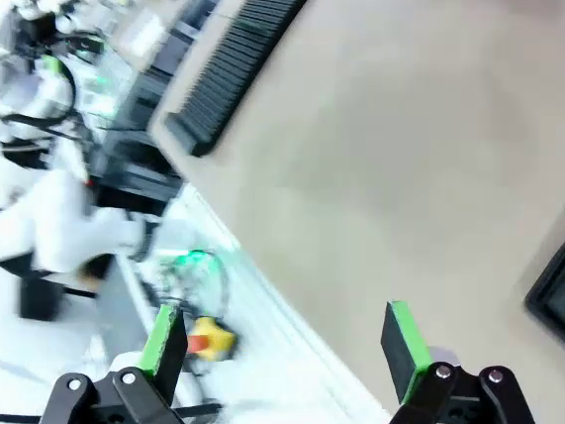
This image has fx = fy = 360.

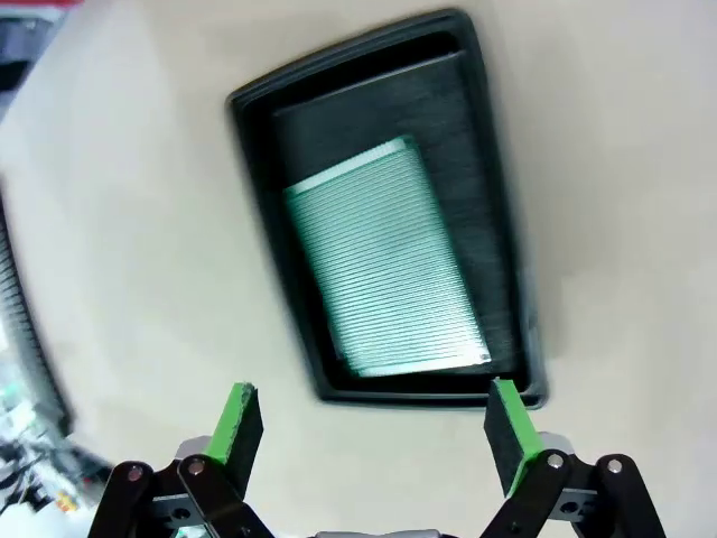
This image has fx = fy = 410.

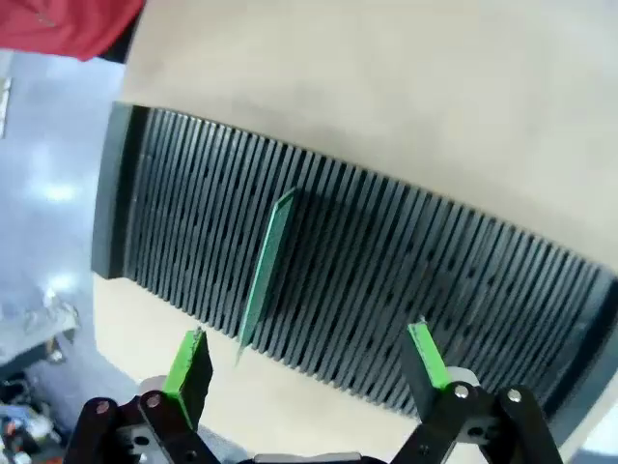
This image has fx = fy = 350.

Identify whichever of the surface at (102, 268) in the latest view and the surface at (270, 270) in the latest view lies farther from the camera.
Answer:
the surface at (102, 268) in the latest view
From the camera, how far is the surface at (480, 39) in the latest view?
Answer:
~0.217 m
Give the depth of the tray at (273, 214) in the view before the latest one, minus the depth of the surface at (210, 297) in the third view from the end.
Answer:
-0.627 m
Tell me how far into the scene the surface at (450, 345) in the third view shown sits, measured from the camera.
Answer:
~0.241 m
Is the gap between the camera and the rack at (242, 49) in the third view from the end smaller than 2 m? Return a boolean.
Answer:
true
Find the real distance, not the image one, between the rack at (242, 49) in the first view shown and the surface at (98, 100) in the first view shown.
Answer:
~1.469 m
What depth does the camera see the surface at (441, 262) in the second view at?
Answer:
~0.199 m
